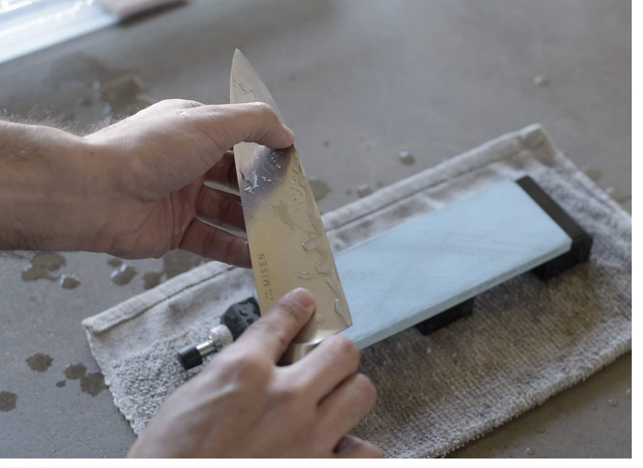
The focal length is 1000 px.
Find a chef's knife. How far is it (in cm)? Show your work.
Location: (284, 224)
Opposite edges: (235, 53), (318, 342)
Size in pixels = sqrt((318 - 235)**2 + (342 - 53)**2) = 301 px
Real size ~ 18.3 cm
Depth = focal length * real size / size in pixels = 1000 * 18.3 / 301 = 60.8 cm
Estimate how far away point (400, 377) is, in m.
0.681
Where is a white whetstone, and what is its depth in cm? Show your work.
Location: (445, 259)
Opposite edges: (348, 303), (547, 215)
Size in pixels = sqrt((547 - 348)**2 + (303 - 215)**2) = 218 px
Real size ~ 15.2 cm
Depth = focal length * real size / size in pixels = 1000 * 15.2 / 218 = 69.7 cm
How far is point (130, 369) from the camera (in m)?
0.682
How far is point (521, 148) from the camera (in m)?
0.826
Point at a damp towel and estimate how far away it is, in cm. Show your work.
Location: (414, 364)
Opposite edges: (98, 364), (631, 283)
Size in pixels = sqrt((631 - 98)**2 + (364 - 283)**2) = 539 px
Real size ~ 37.9 cm
Depth = focal length * real size / size in pixels = 1000 * 37.9 / 539 = 70.3 cm
